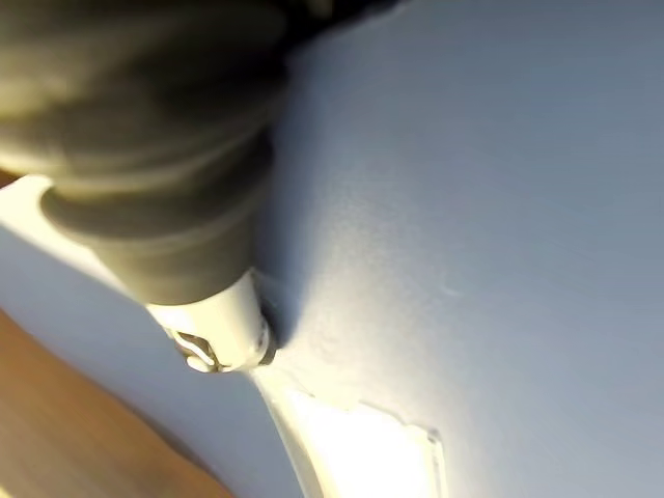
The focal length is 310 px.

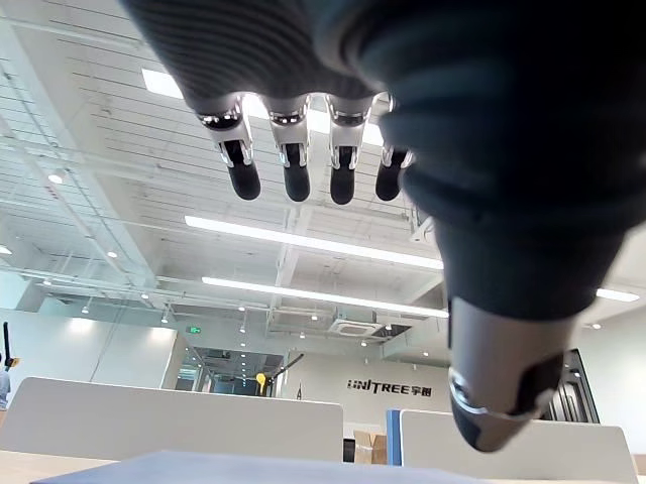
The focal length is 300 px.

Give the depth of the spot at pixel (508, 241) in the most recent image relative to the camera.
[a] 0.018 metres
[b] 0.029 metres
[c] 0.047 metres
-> c
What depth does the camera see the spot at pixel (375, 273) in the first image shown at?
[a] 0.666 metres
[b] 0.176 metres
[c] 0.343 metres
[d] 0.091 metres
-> d
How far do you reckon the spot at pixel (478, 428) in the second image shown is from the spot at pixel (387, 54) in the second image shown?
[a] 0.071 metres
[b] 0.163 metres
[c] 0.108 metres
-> a
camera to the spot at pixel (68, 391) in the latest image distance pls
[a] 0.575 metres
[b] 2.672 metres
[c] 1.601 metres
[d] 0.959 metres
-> d
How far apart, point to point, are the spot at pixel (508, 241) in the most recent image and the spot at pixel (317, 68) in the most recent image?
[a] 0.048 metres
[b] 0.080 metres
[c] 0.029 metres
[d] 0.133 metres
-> a
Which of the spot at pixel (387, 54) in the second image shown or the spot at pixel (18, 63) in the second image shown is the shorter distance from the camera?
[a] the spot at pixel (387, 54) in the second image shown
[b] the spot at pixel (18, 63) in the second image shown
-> a
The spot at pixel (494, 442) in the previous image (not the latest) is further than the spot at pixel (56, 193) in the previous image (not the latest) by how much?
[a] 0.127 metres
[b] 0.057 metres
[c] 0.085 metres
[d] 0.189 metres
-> c
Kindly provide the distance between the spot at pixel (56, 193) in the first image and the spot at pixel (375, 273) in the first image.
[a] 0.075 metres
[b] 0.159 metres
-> a
